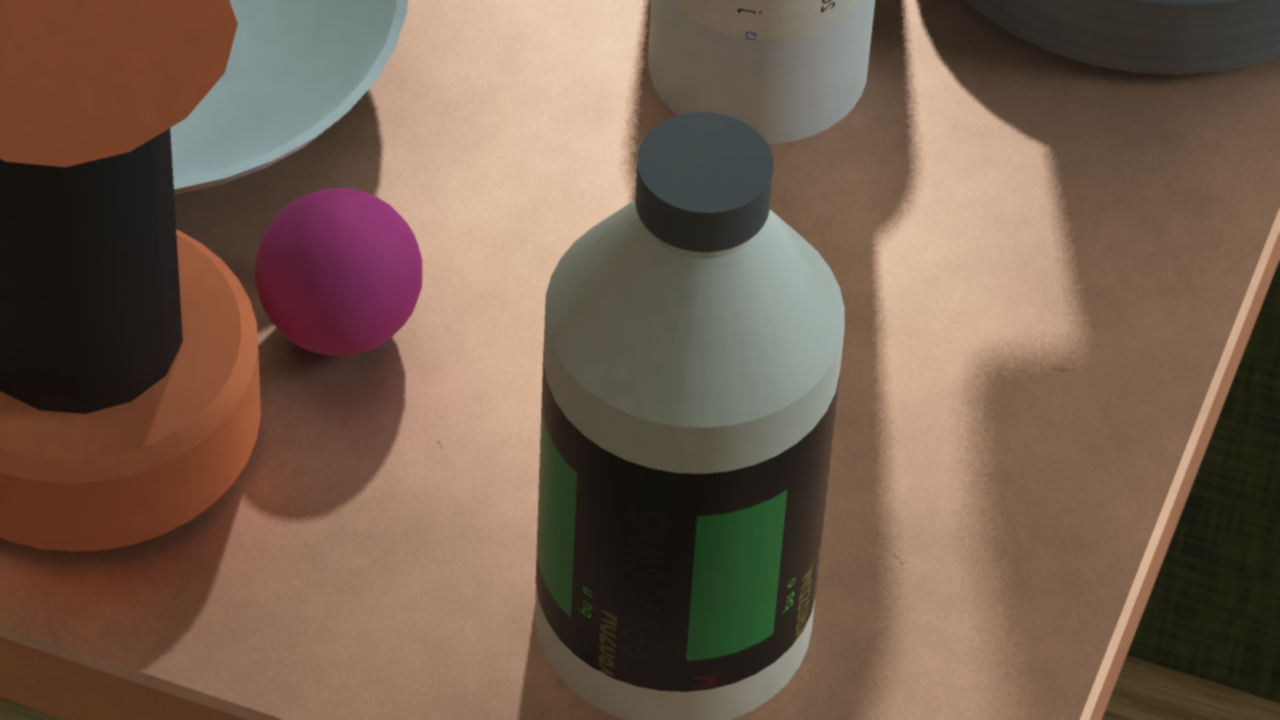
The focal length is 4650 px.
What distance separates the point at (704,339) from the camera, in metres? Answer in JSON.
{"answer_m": 1.030}
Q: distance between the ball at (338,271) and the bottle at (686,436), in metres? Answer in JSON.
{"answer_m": 0.157}
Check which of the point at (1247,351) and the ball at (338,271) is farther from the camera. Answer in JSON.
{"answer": "point at (1247,351)"}
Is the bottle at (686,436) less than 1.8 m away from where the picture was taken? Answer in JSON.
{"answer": true}
